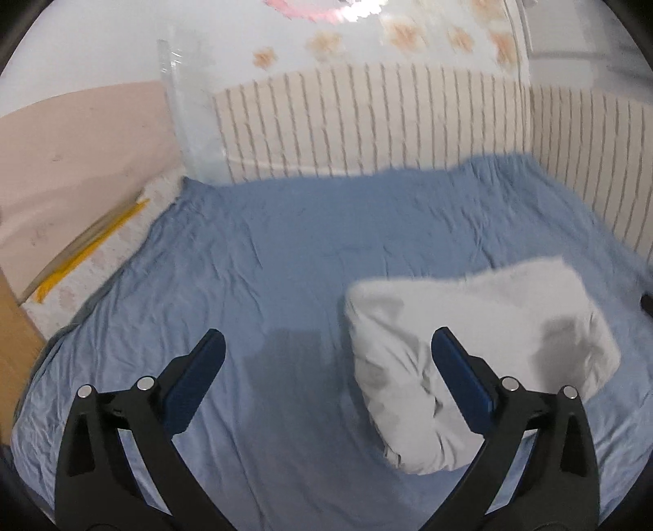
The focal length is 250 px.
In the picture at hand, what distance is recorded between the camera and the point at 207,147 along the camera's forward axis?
1251 millimetres

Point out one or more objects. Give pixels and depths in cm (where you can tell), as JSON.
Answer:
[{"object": "blue bedsheet", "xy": [286, 245], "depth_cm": 76.6}, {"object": "yellow strip", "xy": [90, 249]}, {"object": "white garment", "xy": [482, 351]}]

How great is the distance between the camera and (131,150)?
30.80 inches

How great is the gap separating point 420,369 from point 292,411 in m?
0.216

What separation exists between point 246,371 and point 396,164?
4.108 ft

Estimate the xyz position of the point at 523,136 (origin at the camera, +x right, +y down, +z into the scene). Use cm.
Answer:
(120.8, -78.1, 105.6)

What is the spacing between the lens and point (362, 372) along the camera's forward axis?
28.8cm

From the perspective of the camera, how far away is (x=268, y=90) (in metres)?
1.072

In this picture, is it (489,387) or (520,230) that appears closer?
(489,387)

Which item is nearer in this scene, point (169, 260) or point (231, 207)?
point (169, 260)

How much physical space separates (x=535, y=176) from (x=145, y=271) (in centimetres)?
176.7

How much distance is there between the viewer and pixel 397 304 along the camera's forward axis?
0.339m

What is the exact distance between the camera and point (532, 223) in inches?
27.95

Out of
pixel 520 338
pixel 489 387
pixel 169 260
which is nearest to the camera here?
pixel 489 387

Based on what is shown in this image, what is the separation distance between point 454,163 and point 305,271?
1.145 metres

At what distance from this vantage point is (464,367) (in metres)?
0.077

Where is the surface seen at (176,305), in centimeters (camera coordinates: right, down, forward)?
(-40.0, 11.2, 58.1)

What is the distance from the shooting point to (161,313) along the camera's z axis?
554mm
